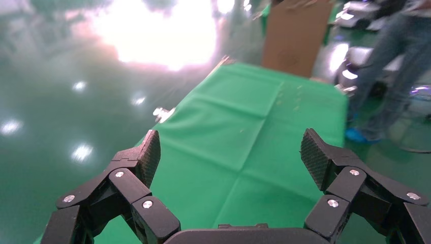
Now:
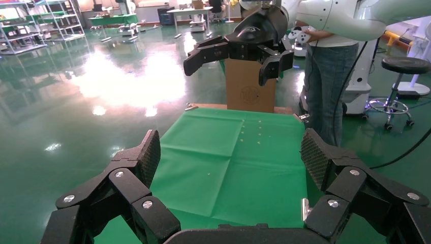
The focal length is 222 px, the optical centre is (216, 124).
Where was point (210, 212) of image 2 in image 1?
[240, 167]
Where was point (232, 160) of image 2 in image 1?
[266, 121]
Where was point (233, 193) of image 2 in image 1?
[265, 153]
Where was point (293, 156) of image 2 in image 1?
[331, 128]
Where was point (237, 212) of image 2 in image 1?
[268, 172]
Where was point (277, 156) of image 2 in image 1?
[314, 125]
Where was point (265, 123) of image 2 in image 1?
[304, 89]
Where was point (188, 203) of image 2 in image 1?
[219, 155]
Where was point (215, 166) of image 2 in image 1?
[249, 124]
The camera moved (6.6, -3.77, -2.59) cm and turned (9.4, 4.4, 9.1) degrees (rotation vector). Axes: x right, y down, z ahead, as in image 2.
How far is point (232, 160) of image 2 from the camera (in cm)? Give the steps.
Match in image 1: (266, 121)
Lens distortion: small
Corrected for the turn = (266, 121) rotated by (-9.4, -4.4, -9.1) degrees = (251, 151)
Disparity in x = 251 - 232 = 19 px
Pixels from centre = 251 - 216 = 35 px
Depth = (focal length × move right - pixels from centre × move ahead) / disparity = (222 × 6.6 - 35 × (-2.59)) / 19 = (1465.2 - (-90.65)) / 19 = 1555.85 / 19 = 81.9 cm
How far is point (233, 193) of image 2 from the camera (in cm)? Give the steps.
Match in image 1: (265, 153)
Lens distortion: small
Corrected for the turn = (265, 153) rotated by (-9.4, -4.4, -9.1) degrees = (256, 183)
Disparity in x = 256 - 233 = 23 px
Pixels from centre = 256 - 216 = 40 px
Depth = (focal length × move right - pixels from centre × move ahead) / disparity = (222 × 6.6 - 40 × (-2.59)) / 23 = (1465.2 - (-103.6)) / 23 = 1568.8 / 23 = 68.2 cm
